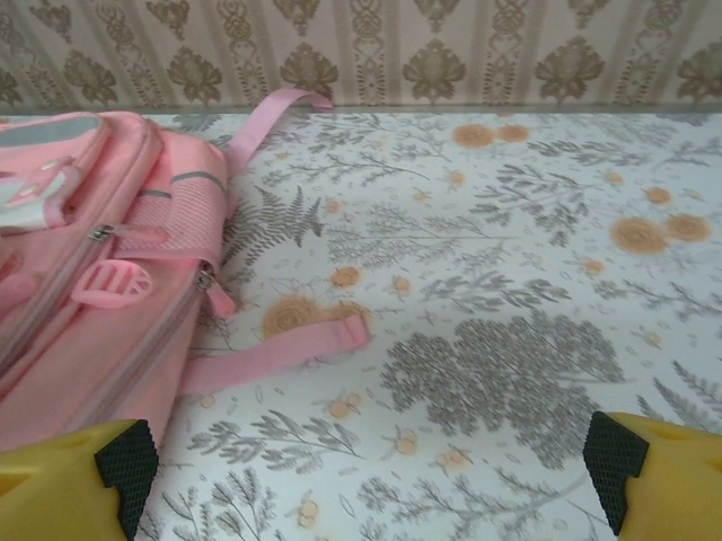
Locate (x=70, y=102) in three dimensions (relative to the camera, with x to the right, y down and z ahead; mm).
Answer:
(-387, -222, 573)

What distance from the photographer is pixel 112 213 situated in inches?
11.94

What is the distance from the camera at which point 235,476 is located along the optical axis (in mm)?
264

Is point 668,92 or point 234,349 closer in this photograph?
point 234,349

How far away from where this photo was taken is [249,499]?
0.835ft

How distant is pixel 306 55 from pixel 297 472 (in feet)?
1.385

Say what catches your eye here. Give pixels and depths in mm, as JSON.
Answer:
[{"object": "flat webbing strap", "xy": [276, 355], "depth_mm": 307}, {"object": "bag", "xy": [79, 293], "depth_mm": 257}]

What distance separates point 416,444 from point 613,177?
29.8 centimetres

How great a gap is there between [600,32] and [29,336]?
532 millimetres

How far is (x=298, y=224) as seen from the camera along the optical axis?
38.9 cm

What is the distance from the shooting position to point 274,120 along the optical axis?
45.7 centimetres

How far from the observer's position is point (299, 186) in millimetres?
419

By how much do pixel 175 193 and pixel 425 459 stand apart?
26.2 cm

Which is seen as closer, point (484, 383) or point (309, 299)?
point (484, 383)

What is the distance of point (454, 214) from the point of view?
381mm

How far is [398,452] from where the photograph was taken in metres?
0.264

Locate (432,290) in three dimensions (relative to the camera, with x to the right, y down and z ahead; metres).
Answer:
(0.052, 0.015, 0.334)

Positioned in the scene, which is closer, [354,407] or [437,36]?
[354,407]
